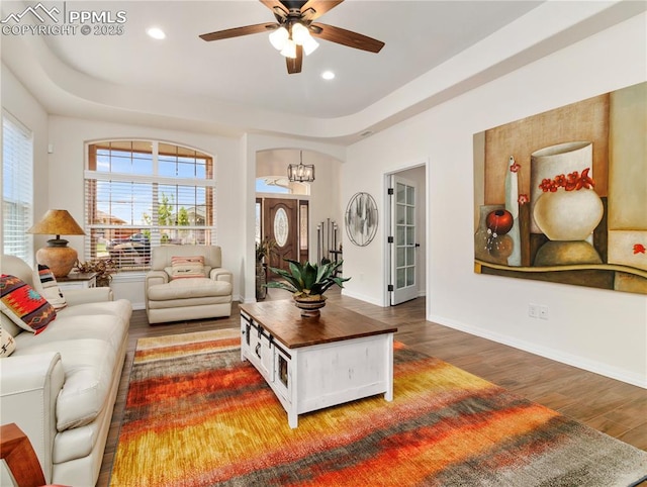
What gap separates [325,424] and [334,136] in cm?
466

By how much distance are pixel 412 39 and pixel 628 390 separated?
3.47m

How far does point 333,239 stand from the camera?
9.01 m

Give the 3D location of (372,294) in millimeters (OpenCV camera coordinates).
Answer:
(821, 855, 5664)

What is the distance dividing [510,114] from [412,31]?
4.22 feet

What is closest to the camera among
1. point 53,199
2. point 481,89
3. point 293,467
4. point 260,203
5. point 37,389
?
point 37,389

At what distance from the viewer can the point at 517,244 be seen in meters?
3.37

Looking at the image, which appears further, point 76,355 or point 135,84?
point 135,84

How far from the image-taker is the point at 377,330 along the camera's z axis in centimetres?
217

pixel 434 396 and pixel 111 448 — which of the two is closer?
pixel 111 448

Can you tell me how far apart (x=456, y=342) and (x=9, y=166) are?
16.2 ft

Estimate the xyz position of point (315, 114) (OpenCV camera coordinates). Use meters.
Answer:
(-0.12, -2.08, 5.45)

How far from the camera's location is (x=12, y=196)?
3.56 meters

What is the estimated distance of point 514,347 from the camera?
3371 mm

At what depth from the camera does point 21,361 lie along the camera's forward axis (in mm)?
1351

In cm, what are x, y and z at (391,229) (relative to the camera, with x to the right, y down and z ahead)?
(109, -22, 539)

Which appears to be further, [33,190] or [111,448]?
[33,190]

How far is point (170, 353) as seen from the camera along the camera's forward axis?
320 centimetres

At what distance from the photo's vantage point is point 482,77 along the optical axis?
352 centimetres

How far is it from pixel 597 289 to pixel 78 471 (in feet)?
11.7

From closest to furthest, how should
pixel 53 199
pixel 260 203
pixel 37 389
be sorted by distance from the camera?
pixel 37 389
pixel 53 199
pixel 260 203

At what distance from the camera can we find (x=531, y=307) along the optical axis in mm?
3270

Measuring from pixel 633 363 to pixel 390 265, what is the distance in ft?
10.4
